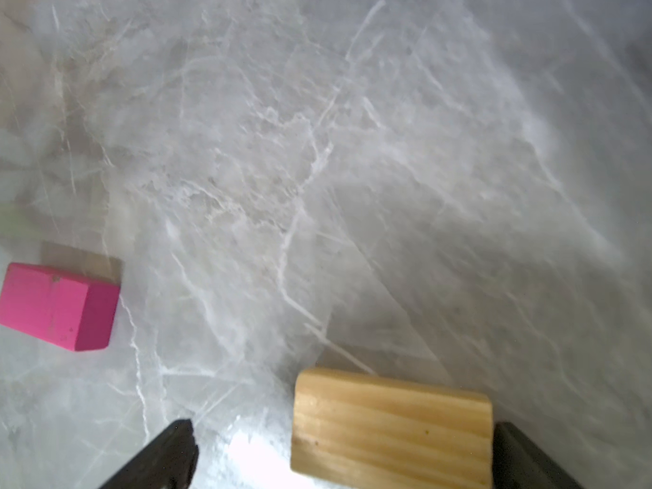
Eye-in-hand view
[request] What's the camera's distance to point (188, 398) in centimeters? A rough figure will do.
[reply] 14 centimeters
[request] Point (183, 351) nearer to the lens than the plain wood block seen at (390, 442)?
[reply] No
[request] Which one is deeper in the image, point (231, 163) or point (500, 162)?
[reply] Point (231, 163)
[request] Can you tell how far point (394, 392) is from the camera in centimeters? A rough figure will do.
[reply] 9 centimeters
